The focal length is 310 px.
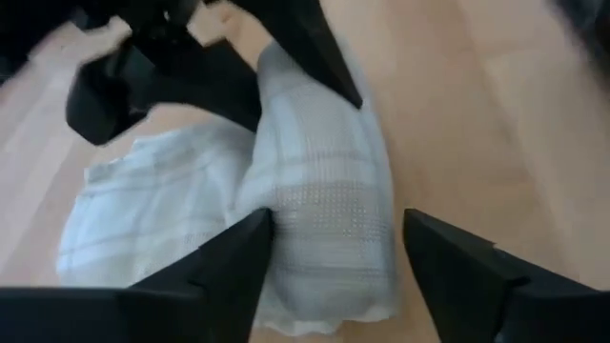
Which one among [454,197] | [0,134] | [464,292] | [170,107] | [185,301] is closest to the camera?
[185,301]

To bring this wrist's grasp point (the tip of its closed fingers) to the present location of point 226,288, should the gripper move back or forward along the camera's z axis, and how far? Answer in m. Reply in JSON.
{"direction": "back", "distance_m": 0.043}

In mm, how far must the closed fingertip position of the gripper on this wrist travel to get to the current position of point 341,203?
9

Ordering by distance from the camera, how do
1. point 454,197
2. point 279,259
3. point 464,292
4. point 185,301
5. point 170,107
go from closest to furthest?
point 185,301 < point 464,292 < point 279,259 < point 454,197 < point 170,107

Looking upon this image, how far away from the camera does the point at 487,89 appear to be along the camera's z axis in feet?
0.563

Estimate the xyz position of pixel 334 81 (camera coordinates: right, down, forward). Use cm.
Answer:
(1.1, -3.9, 12.7)

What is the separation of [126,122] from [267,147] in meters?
0.091

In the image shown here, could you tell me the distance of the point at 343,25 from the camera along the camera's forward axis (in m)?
0.255

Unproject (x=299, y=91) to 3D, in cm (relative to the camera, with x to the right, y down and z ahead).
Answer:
(-0.3, -3.4, 12.7)

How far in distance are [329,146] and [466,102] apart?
103mm

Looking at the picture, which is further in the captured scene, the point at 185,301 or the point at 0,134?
the point at 0,134

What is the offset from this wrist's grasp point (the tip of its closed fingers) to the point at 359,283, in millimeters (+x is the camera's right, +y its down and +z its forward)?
(7, 17, -6)

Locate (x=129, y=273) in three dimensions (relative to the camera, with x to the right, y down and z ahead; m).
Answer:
(-0.113, 0.062, 0.194)

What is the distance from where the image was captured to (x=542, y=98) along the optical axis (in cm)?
15.7

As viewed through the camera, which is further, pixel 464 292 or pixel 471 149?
pixel 471 149

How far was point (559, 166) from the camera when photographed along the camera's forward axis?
0.448ft

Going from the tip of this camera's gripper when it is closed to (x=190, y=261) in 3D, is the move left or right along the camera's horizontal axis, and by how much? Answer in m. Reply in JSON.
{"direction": "left", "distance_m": 0.037}

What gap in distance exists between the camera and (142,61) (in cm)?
13.9

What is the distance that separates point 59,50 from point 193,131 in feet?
1.544

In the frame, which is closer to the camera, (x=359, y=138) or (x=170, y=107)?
(x=359, y=138)

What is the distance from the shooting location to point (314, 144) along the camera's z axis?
11.6 cm

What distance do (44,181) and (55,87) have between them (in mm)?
209

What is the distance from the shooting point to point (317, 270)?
0.346 feet

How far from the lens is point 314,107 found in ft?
0.404

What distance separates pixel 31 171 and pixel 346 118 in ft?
1.214

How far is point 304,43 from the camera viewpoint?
0.122 metres

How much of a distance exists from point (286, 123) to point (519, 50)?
152 millimetres
